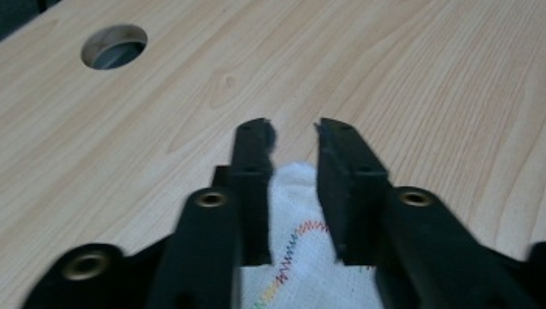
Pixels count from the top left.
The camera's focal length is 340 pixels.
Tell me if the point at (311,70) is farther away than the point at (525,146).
yes
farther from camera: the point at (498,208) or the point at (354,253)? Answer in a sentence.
Between the point at (498,208) and the point at (354,253), the one lying at greater depth is the point at (498,208).
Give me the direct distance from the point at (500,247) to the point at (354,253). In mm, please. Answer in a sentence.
From the point at (500,247) to the point at (354,253) it is 109 mm.
